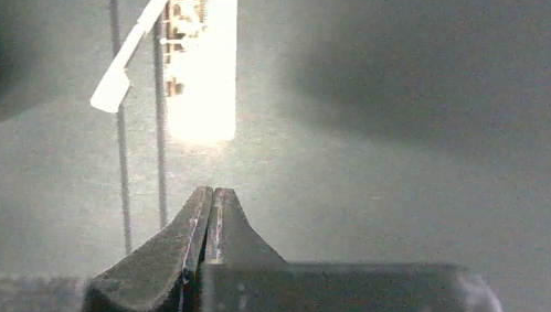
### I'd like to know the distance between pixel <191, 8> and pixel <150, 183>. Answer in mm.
89 mm or so.

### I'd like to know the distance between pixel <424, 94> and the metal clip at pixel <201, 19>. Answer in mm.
99 mm or so.

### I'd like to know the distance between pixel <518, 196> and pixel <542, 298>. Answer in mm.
53 mm or so.

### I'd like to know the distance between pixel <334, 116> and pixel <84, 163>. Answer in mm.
126 mm or so.

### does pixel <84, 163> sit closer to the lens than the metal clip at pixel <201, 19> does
No.

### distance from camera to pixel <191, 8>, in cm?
19.9 cm.

